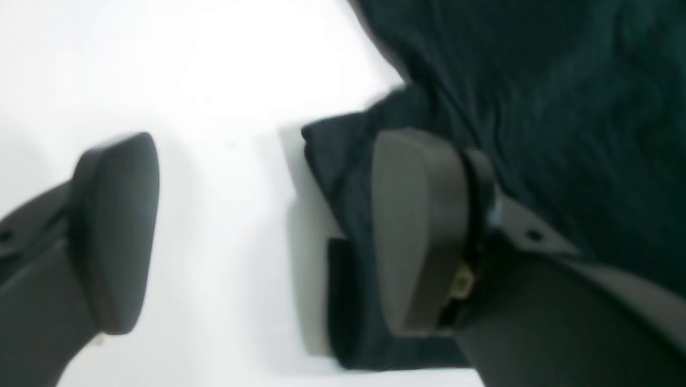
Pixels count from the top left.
Is the spot at pixel <152, 378> in excess of 20 in from the lens? Write 1 for yes and 0 for no.

0

Need depth of the spot at pixel <536, 42> from the camera. Tell me briefly.

10.6 in or so.

How far is the spot at pixel <255, 317> from the spot at pixel <536, 42>? Answer in a sentence.

I'd say 8.2 in.

Can you tell if the spot at pixel <224, 142> is more than 3.7 in away from the camera? Write 1 for yes and 0 for no.

1

Roughly how far is the spot at pixel <224, 142> from the spot at pixel <73, 225> in the actual scene? Answer in a sentence.

My estimate is 4.9 in.

quick q: the spot at pixel <36, 232> farther from cam than the spot at pixel <255, 317>? Write 1 for yes and 0 for no.

0

Assess if the spot at pixel <73, 225> is at a larger distance from the camera than the spot at pixel <128, 41>. Write 1 for yes and 0 for no.

0

